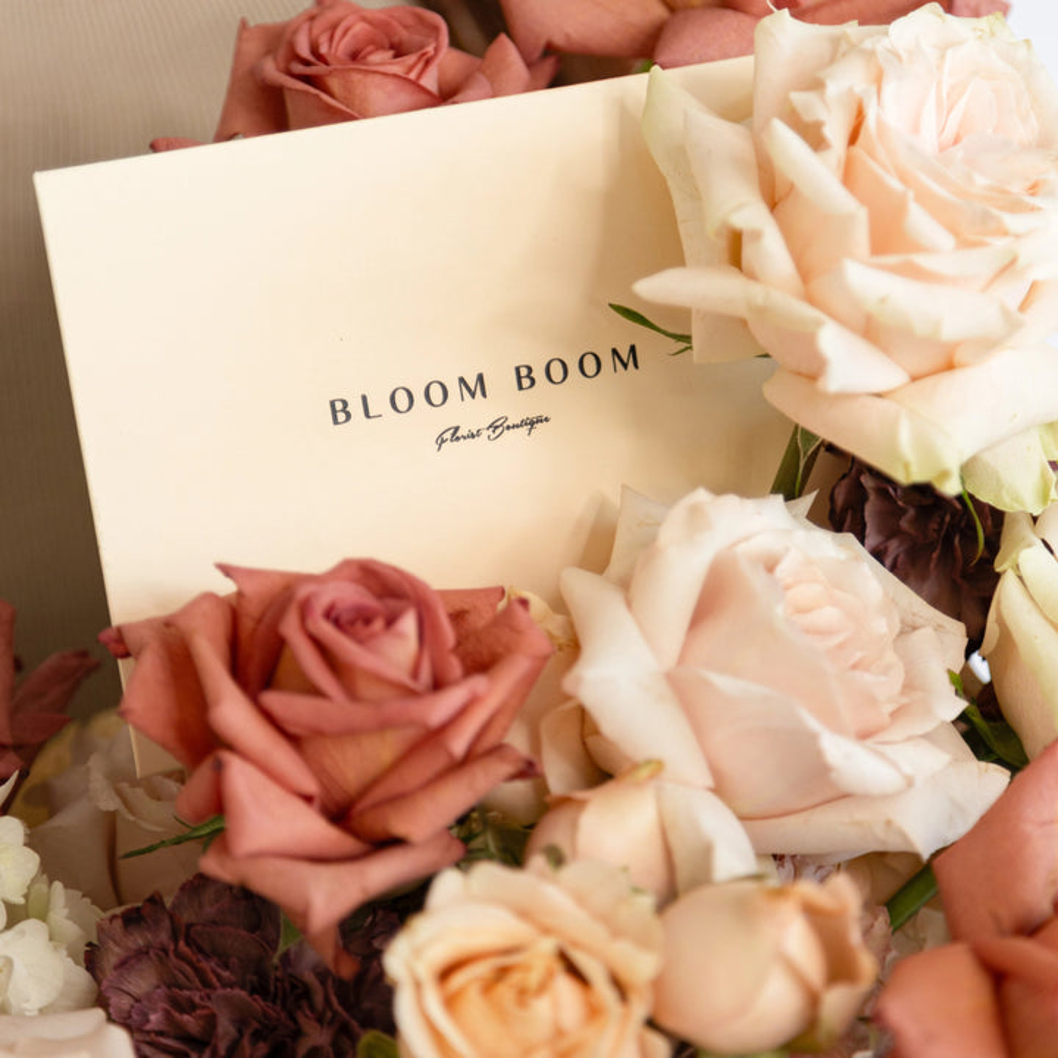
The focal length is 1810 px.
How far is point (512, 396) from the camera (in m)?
0.483
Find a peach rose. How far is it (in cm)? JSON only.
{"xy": [778, 679], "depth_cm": 41.2}
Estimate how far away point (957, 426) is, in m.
0.424
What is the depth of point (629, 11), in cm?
55.9
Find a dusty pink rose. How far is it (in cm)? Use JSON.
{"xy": [334, 723], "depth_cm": 37.8}
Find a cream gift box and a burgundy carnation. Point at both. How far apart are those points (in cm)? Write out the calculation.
Cream gift box: at (390, 343), depth ≈ 47.4 cm
Burgundy carnation: at (923, 541), depth ≈ 49.5 cm
Offset in the image plane ≈ 15.3 cm
Depth offset = 49.5 - 47.4 = 2.1 cm
Total distance = √(offset in the image plane² + depth offset²) = √(15.3² + 2.1²) = 15.4 cm
